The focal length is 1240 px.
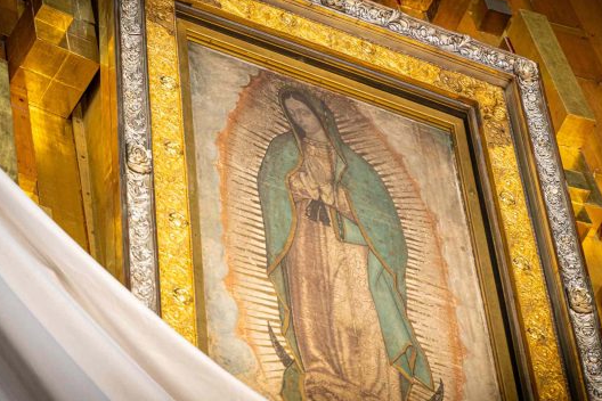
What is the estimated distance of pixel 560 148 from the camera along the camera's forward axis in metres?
5.04

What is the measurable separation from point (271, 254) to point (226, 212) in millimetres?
188

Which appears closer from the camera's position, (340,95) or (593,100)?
(340,95)

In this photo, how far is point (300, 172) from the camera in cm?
403

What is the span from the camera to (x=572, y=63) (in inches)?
238

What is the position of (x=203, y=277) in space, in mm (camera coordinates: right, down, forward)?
(-279, 220, 3552)

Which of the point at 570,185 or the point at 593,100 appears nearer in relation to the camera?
the point at 570,185

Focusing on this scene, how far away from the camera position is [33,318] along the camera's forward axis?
2.77m

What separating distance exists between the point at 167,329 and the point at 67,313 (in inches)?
10.5

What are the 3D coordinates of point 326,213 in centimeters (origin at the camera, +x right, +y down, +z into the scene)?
(8, 4, 400)

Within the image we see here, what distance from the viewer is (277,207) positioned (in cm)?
388

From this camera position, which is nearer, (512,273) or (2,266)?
(2,266)

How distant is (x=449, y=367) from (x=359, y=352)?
34cm

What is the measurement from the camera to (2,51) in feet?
13.5

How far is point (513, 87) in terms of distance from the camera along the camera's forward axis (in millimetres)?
4823

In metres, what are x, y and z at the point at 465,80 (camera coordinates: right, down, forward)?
(0.63, -0.46, 4.74)

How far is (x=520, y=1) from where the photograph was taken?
6355mm

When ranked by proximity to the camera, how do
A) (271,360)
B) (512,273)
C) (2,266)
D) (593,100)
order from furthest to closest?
(593,100) → (512,273) → (271,360) → (2,266)

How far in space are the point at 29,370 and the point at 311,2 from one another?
7.24 feet

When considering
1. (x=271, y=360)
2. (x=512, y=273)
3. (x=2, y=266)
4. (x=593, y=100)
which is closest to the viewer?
(x=2, y=266)

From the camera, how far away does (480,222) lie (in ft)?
14.3

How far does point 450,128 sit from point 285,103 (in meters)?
0.72

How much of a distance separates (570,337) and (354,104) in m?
1.11
